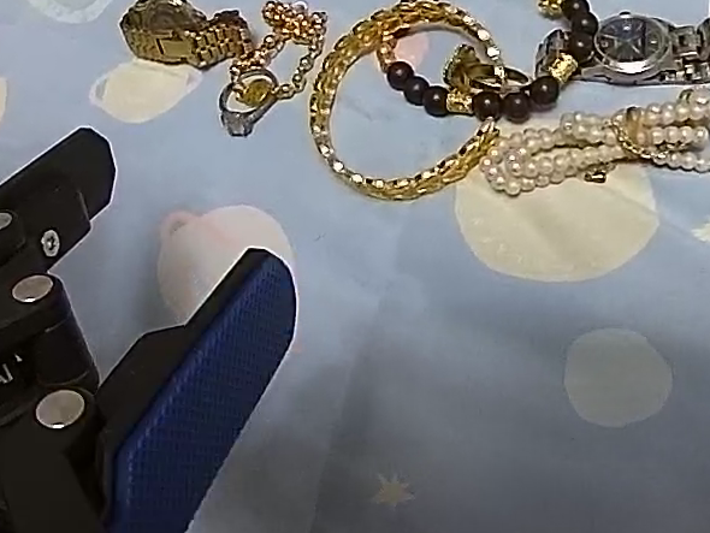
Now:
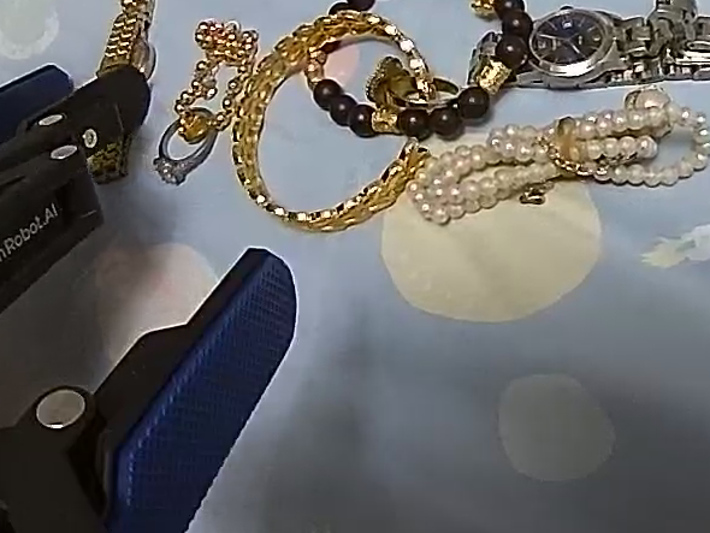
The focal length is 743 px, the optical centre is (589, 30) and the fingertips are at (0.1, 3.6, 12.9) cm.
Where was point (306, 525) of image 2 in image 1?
[374, 469]
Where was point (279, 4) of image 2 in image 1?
out of view
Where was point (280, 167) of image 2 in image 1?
[353, 138]
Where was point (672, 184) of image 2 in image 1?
out of view
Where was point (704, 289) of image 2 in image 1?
out of view
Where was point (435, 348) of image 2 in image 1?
[507, 305]
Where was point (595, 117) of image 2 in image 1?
[658, 108]
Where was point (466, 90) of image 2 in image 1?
[537, 79]
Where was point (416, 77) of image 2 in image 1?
[494, 64]
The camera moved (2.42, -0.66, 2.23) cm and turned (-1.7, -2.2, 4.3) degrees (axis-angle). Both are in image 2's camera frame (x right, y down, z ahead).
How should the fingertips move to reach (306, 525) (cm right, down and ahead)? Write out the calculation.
Same point in image 1: (374, 469)
Lens distortion: too large to triangulate
Depth ≈ 12.3 cm
Right of the camera ≈ -6.0 cm
Down from the camera ≈ 10.5 cm
Offset = (right, down, depth) − fingertips = (-6.0, 10.5, 12.3) − (0.1, 3.6, 12.9) = (-6.1, 6.9, -0.6) cm
Between the fingers? no
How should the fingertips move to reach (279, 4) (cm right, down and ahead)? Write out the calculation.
Same point in image 1: out of view, so can't triangulate
Depth ≈ 21.5 cm
Right of the camera ≈ -9.6 cm
Down from the camera ≈ -0.8 cm
Offset = (right, down, depth) − fingertips = (-9.6, -0.8, 21.5) − (0.1, 3.6, 12.9) = (-9.7, -4.4, 8.6) cm
Between the fingers? no
